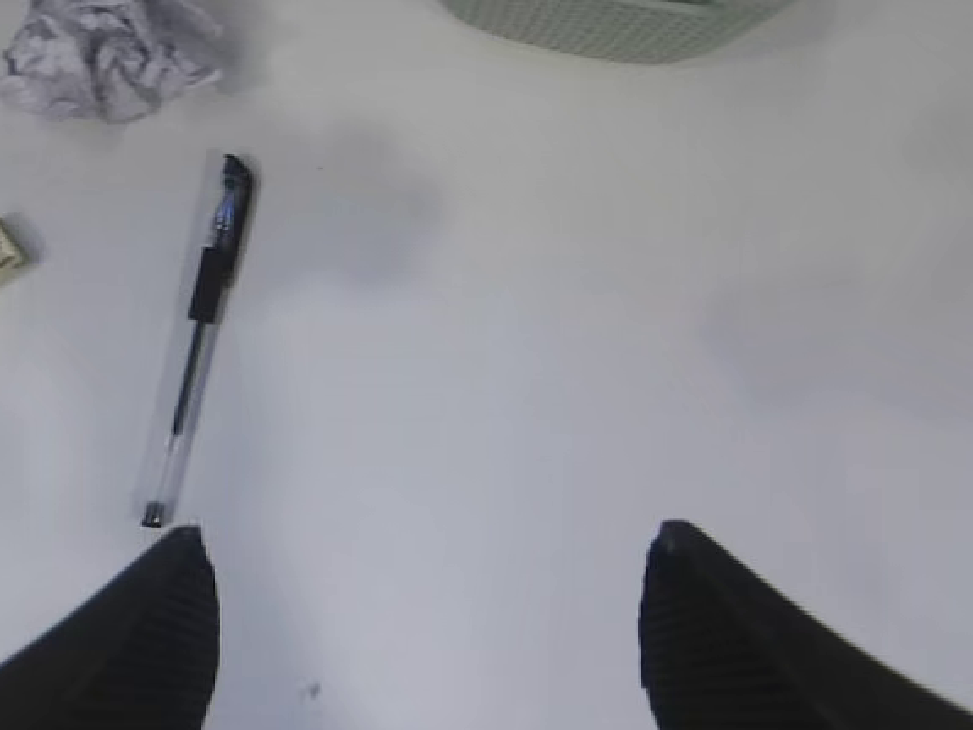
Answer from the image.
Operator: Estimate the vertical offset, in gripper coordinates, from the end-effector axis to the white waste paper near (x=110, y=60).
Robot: Up 52 mm
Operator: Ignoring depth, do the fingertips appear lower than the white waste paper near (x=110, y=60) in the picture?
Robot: Yes
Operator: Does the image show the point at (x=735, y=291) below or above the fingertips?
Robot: Above
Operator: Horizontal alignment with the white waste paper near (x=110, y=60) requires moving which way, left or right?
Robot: Left
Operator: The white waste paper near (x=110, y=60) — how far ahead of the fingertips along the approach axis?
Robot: 228 mm
